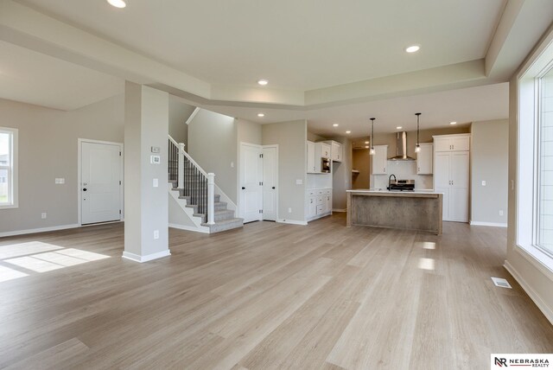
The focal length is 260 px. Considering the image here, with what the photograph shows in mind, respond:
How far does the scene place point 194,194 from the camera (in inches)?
252

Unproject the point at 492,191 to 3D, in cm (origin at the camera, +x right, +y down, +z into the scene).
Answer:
(553, 17, 671)

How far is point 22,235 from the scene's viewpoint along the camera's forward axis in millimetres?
5391

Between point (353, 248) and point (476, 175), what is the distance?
4.77 metres

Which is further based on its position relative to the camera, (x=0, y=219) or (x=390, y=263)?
(x=0, y=219)

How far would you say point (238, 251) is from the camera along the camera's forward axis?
13.9 ft

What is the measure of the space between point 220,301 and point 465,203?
7447 mm

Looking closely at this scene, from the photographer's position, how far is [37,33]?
265 cm

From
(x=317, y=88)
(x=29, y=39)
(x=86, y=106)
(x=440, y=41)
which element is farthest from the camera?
(x=86, y=106)

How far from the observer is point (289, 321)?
2.19m

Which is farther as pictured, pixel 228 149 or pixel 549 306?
pixel 228 149

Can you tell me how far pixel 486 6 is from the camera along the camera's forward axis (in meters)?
2.58

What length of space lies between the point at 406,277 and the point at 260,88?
3.99 meters

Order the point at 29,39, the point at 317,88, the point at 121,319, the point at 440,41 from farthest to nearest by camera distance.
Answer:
the point at 317,88, the point at 440,41, the point at 29,39, the point at 121,319

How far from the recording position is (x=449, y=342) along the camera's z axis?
1891 millimetres

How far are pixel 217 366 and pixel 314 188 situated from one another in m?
6.58

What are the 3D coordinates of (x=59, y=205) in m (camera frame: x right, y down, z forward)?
(-5.05, 0.47, 6.08)

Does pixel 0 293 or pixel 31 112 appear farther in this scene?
pixel 31 112

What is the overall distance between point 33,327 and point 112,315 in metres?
0.55

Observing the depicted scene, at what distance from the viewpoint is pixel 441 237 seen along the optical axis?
5.35 metres

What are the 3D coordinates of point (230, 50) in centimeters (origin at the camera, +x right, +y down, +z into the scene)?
(-63, -182, 354)

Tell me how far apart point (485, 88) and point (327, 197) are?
5.07 meters

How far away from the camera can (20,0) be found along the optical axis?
2488 mm
